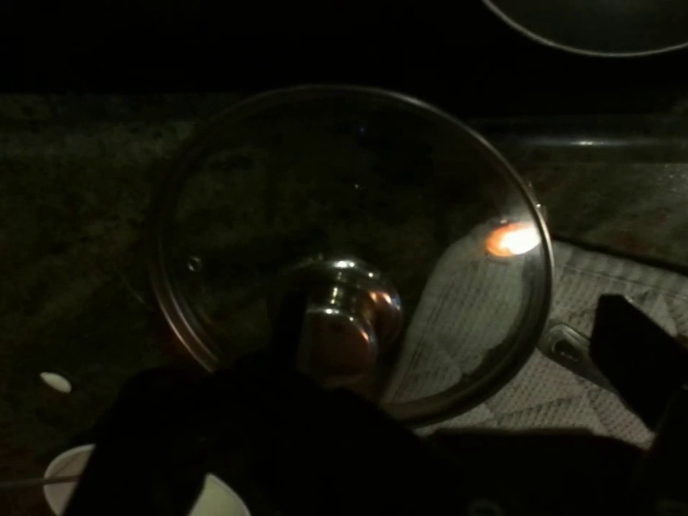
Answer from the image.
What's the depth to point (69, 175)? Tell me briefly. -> 9.8 in or so.
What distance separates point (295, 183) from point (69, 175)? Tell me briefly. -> The distance is about 4.3 in.
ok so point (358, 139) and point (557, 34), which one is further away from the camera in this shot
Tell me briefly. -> Farther: point (557, 34)
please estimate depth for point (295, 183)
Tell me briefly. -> Point (295, 183) sits about 9.3 in away.
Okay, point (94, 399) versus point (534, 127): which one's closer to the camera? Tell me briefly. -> Point (534, 127).
